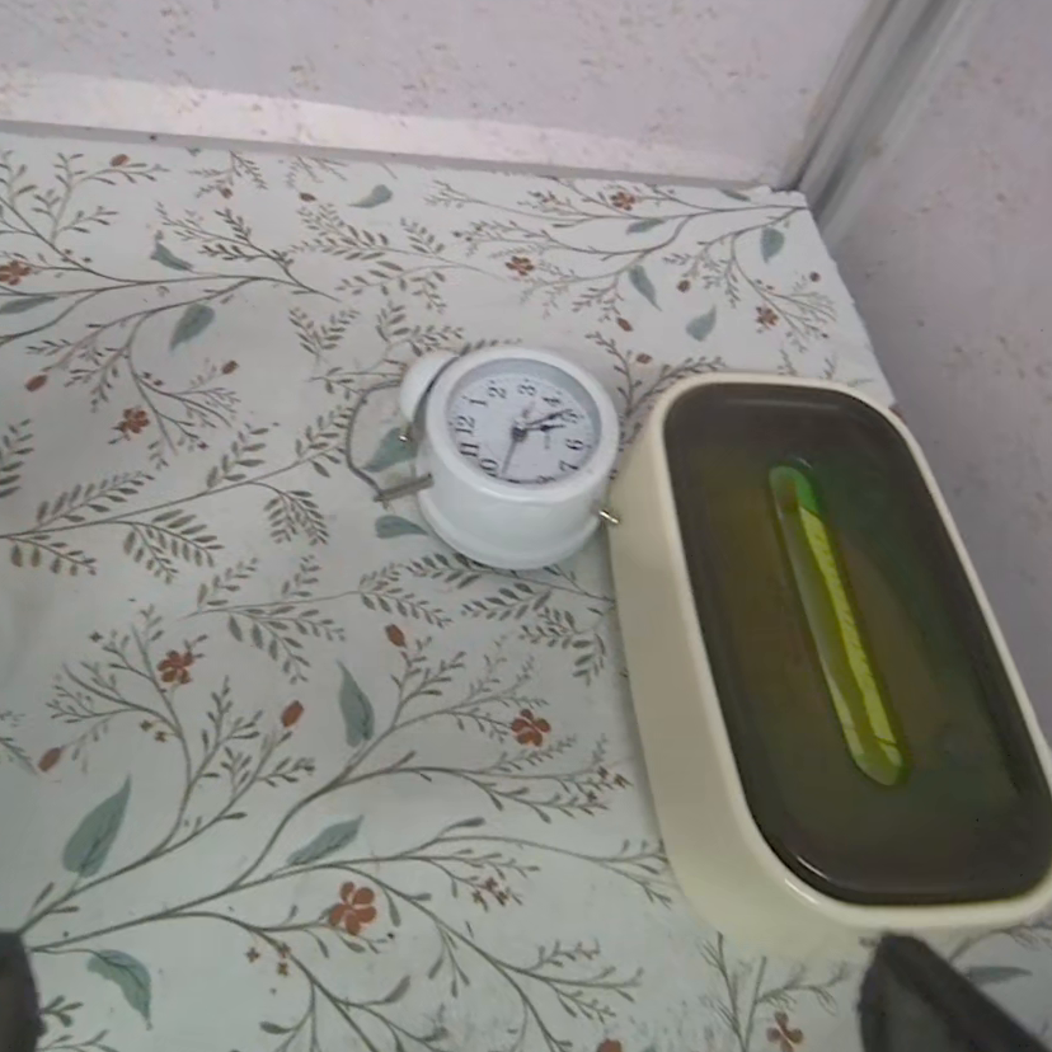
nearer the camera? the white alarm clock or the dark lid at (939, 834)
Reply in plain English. In this photo, of the white alarm clock and the dark lid at (939, 834), the one closer to the camera is the dark lid.
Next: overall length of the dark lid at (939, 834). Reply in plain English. The estimate for the length of the dark lid at (939, 834) is 0.184 m.
